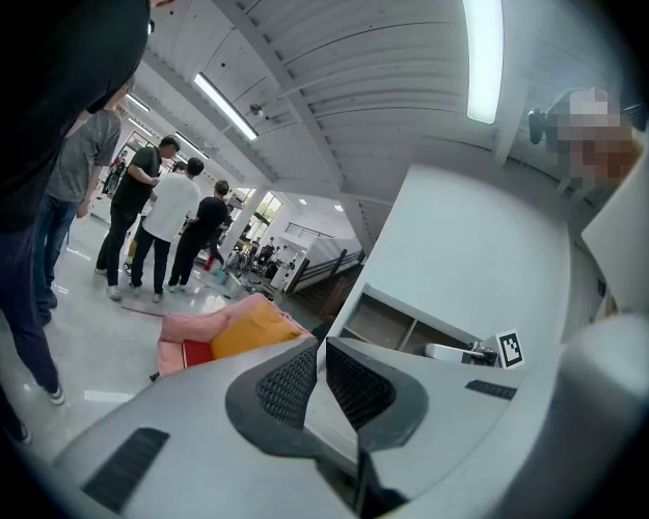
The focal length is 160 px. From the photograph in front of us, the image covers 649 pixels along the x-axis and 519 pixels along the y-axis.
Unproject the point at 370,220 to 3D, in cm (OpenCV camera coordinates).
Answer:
(100.5, -85.9, 334.0)

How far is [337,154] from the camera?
2.041m

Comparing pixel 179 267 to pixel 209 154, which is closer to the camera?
pixel 179 267

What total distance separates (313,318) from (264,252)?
3.221 metres

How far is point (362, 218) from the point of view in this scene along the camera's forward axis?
131.89 inches

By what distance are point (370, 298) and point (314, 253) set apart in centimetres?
409.7

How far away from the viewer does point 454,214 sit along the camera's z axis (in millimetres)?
850

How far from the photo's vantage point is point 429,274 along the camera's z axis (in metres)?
0.819

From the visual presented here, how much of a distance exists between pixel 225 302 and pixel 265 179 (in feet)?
9.712

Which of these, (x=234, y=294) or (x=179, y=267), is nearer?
(x=179, y=267)

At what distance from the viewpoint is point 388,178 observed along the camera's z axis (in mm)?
1998

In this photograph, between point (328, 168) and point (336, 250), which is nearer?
point (328, 168)

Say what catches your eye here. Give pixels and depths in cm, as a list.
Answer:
- book (196, 354): 65.1 cm

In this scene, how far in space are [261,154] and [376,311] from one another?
3.661 m

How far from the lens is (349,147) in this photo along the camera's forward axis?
1848mm

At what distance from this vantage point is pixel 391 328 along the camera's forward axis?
0.823 m

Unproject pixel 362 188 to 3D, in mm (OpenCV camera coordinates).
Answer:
(629, -1166, 2414)

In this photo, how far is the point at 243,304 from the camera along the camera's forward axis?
1057mm
